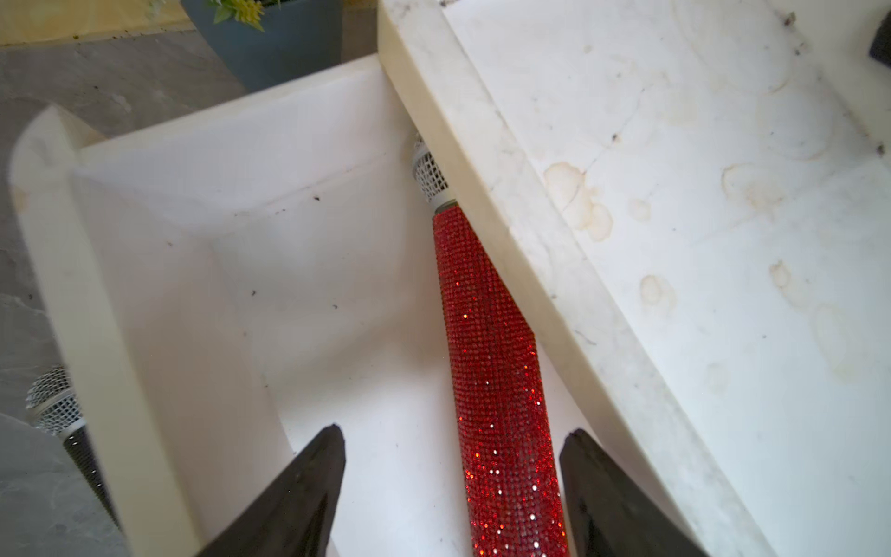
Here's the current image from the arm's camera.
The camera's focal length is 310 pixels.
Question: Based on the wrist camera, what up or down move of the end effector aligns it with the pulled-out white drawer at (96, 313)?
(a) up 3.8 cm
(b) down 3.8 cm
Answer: a

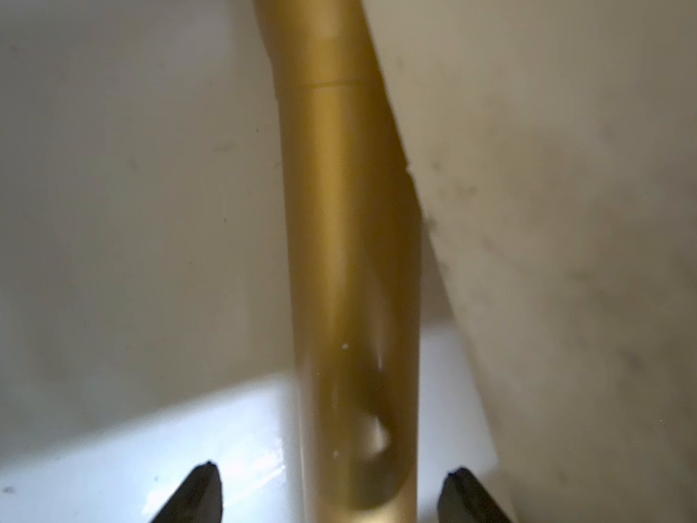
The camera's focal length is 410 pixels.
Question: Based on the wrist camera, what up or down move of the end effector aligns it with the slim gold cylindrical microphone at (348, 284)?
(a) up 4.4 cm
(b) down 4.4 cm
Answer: a

